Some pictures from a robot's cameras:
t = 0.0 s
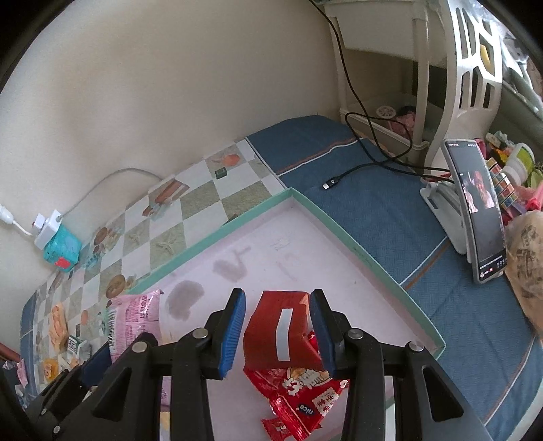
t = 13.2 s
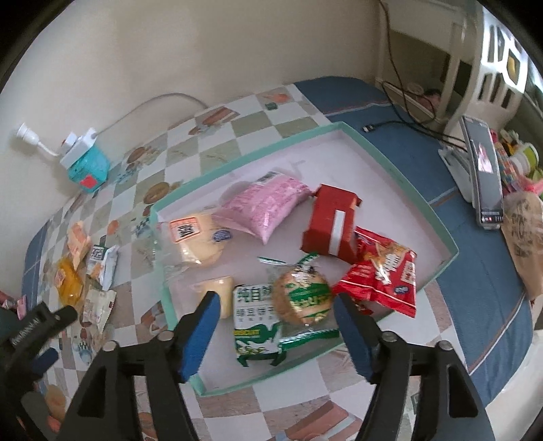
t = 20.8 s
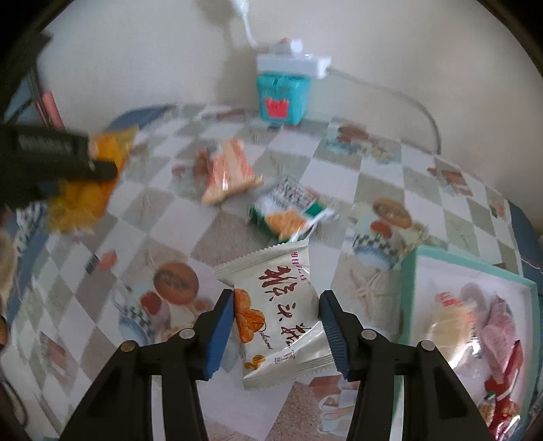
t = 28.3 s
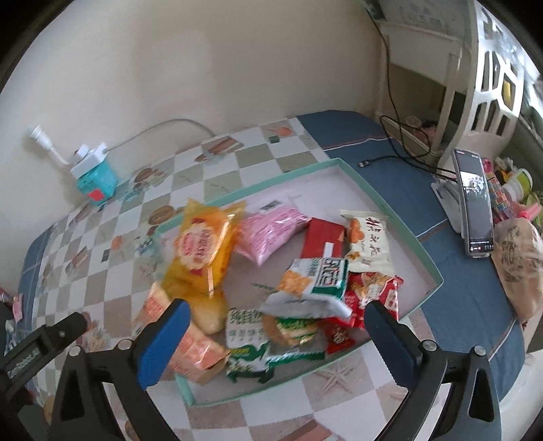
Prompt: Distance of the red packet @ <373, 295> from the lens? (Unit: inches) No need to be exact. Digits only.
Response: 6

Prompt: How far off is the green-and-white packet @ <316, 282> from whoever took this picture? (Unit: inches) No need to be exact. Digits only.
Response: 6

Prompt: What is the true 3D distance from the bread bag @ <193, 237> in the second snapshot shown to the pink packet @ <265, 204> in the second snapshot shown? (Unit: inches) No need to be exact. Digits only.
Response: 3

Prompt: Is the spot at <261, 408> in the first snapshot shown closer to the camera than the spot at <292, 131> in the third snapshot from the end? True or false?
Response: True

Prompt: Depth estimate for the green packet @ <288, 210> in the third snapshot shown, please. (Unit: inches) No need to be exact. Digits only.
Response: 7

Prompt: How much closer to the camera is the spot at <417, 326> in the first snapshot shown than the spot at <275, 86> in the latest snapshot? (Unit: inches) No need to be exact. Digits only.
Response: 9

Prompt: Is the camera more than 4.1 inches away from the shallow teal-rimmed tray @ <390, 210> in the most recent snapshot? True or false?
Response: True

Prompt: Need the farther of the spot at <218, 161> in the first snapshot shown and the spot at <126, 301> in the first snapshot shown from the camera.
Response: spot at <218, 161> in the first snapshot shown

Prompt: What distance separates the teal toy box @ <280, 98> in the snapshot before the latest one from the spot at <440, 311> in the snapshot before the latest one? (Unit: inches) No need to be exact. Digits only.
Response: 13

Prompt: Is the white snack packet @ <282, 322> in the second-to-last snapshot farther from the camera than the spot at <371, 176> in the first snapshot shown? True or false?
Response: False

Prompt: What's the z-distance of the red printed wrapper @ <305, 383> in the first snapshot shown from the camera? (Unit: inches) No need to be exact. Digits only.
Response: 4

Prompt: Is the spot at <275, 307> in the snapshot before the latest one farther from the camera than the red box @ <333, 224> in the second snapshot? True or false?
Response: False

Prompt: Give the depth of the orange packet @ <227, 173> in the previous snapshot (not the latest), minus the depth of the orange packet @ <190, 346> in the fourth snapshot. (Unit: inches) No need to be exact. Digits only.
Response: 2

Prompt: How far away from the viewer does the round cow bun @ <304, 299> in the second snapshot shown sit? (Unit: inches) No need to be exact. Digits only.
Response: 6

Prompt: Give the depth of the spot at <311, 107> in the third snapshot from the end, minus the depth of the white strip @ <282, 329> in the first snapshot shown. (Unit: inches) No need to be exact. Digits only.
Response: 7

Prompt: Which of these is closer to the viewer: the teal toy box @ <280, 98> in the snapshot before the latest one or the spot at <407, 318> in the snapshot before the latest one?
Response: spot at <407, 318> in the snapshot before the latest one

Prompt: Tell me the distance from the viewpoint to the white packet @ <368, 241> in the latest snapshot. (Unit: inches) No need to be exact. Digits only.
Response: 8

